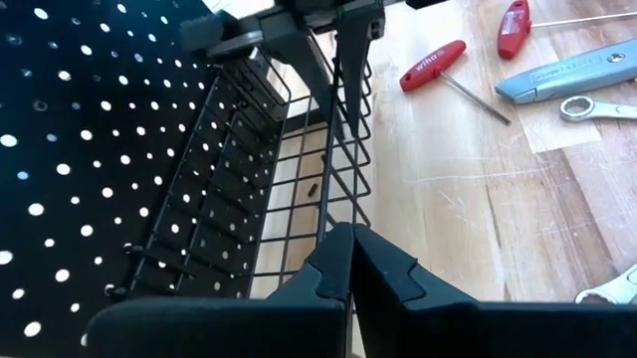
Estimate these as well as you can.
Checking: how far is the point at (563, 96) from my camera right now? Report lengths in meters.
0.265 meters

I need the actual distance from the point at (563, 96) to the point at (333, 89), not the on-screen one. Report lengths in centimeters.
19.8 centimeters

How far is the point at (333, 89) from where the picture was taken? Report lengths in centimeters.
22.2 centimeters

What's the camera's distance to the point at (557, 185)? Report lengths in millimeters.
230 millimeters

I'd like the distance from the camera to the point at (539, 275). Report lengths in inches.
8.1 inches

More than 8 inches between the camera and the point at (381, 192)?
yes

